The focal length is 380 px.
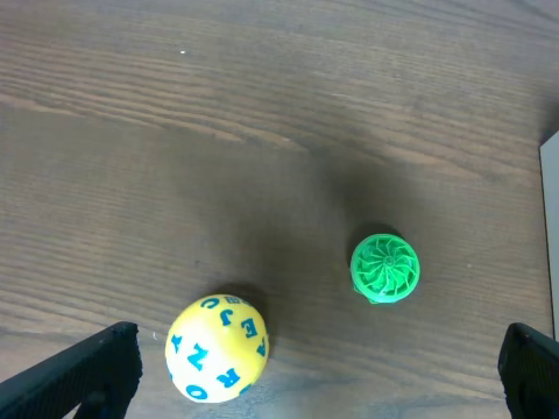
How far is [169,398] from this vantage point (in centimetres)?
27.4

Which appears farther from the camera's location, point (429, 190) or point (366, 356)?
point (429, 190)

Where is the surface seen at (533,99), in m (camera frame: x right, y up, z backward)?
(0.257, 0.111, -0.356)

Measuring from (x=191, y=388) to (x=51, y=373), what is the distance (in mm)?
168

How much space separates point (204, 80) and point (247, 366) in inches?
10.75

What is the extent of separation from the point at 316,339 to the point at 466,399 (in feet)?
0.385

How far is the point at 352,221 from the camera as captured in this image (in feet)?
1.040

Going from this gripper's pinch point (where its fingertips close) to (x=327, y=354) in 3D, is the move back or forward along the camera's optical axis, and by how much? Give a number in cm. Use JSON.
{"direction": "forward", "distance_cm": 18.4}

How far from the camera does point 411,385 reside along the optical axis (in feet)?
0.876

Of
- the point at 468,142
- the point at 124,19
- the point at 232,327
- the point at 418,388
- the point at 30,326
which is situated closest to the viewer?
the point at 232,327

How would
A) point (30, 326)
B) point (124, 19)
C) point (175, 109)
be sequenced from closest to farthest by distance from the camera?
1. point (30, 326)
2. point (175, 109)
3. point (124, 19)

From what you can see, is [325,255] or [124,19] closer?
[325,255]

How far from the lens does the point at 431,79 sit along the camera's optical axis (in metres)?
0.371

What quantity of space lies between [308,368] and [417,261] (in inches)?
4.46

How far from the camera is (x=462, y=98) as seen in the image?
0.360 m

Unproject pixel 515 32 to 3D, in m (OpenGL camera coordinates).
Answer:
(0.260, 0.196, -0.391)

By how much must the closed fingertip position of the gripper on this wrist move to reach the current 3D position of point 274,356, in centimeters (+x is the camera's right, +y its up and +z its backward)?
(-1.2, -7.5, -18.6)

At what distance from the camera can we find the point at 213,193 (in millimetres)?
333

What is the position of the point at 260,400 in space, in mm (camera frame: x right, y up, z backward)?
(-13, -136, -270)

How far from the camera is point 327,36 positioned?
0.397 m

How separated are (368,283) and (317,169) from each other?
116 millimetres

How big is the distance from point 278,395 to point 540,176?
0.296m

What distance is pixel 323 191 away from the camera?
32.9 cm

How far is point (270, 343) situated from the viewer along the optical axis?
11.17 inches

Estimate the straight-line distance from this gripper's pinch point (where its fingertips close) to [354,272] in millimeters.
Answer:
190

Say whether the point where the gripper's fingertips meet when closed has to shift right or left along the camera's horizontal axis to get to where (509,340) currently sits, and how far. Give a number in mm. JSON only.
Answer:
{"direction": "right", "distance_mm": 45}

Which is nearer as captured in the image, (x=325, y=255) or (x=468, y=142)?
(x=325, y=255)
